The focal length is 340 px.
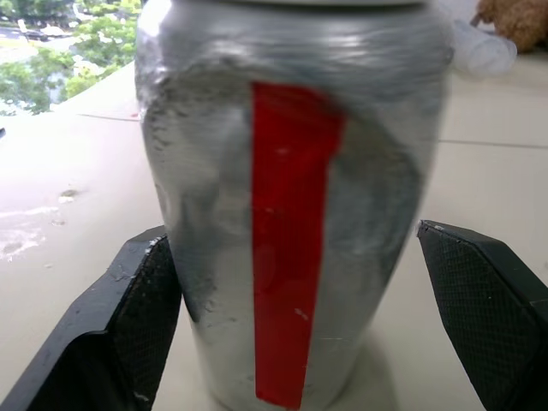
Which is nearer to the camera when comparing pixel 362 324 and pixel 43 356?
pixel 43 356

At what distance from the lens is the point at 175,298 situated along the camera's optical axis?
7.9 cm

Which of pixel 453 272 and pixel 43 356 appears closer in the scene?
pixel 43 356

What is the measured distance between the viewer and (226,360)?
3.17 inches

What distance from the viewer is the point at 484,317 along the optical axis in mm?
69

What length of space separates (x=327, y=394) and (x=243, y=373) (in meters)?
0.024

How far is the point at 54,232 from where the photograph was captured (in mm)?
163

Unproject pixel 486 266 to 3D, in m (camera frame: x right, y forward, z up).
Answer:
(0.043, 0.069, -0.012)

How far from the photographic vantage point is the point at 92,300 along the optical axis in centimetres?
6.2

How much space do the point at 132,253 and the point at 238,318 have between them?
0.086 feet

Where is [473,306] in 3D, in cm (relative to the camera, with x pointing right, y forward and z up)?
(4.3, 7.2, -2.2)

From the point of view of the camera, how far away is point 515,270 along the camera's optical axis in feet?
0.219

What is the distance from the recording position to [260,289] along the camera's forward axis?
0.210 feet

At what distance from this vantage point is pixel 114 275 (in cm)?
6.7

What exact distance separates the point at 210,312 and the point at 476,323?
5.7cm

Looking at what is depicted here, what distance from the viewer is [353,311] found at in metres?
0.071

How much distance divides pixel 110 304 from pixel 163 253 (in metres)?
0.016

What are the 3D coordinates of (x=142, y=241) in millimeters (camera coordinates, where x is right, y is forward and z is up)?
(-29, 75, -8)
